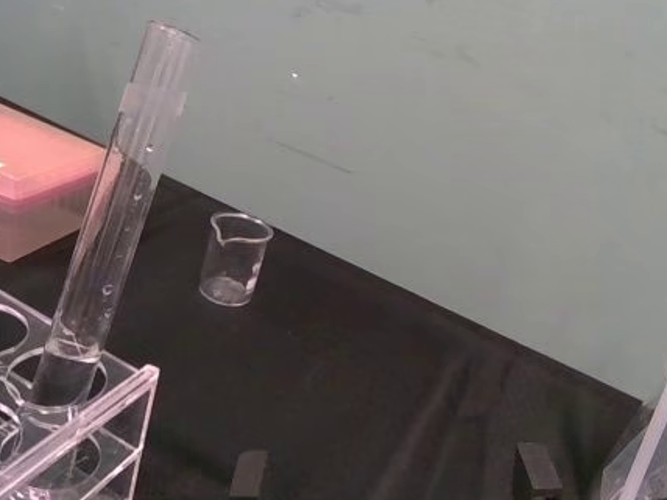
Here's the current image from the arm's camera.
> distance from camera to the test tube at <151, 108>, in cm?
18.7
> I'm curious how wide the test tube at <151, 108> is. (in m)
0.017
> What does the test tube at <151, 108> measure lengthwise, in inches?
5.1
